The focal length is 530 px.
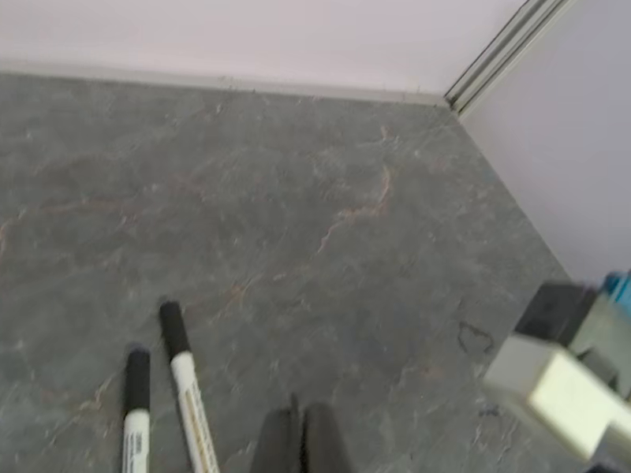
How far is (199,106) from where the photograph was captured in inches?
19.52

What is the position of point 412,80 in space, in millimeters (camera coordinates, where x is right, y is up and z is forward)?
(139, 212, 752)

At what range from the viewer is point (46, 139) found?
1.272 feet

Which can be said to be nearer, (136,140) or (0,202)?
(0,202)

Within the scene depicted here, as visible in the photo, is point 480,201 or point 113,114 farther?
point 480,201

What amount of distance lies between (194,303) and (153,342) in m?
0.041

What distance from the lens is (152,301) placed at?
37.2 cm

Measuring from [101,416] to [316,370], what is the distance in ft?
0.513

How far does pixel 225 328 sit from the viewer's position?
392 mm

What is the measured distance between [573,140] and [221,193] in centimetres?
51.7

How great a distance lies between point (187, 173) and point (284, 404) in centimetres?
18.7

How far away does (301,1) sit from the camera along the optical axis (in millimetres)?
526

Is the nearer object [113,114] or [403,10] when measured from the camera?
[113,114]

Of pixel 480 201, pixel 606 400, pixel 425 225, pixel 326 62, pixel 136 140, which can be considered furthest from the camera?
pixel 480 201

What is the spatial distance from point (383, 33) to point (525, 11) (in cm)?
24.2

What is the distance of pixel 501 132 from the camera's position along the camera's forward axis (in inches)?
31.46

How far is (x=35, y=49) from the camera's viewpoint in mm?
415

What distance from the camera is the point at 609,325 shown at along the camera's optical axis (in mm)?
189

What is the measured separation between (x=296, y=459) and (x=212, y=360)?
0.979 ft

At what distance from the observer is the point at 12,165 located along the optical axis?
36.4 centimetres

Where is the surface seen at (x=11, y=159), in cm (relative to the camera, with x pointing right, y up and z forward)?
(-21.6, 5.2, 36.5)

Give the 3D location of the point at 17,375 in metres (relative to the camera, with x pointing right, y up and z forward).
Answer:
(-0.166, -0.070, 0.306)

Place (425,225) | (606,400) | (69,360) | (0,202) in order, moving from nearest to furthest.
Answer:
(606,400), (69,360), (0,202), (425,225)
